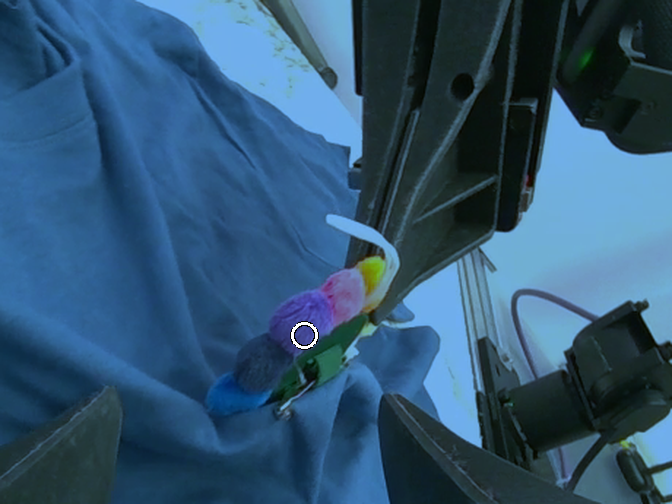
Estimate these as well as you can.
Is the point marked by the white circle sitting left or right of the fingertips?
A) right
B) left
A
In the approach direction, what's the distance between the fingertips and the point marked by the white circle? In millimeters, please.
18 mm
